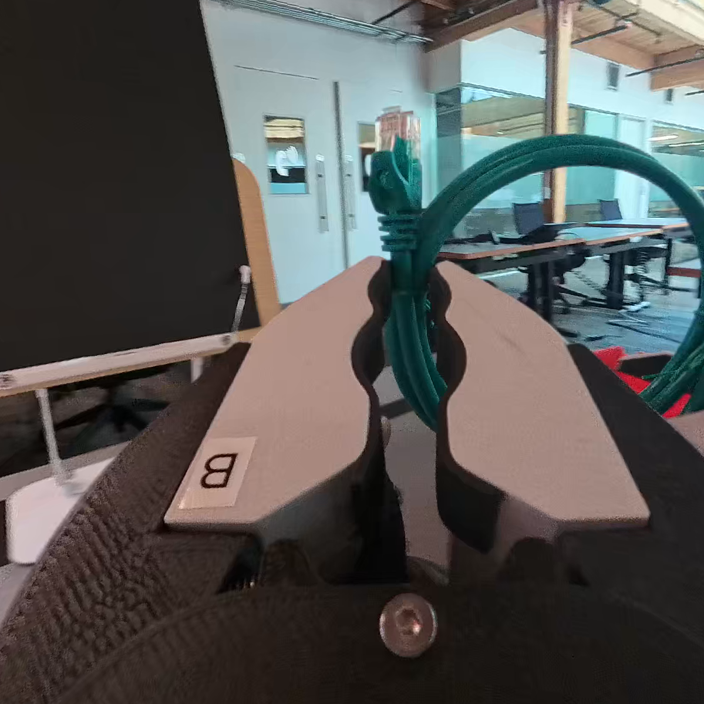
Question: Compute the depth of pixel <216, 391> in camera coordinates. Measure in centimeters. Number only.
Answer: 8.9

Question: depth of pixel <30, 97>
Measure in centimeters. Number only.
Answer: 48.6

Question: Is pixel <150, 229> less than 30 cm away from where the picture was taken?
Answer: No

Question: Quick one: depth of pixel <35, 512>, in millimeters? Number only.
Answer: 555

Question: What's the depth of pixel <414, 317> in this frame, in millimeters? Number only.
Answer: 138

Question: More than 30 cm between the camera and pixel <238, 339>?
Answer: Yes

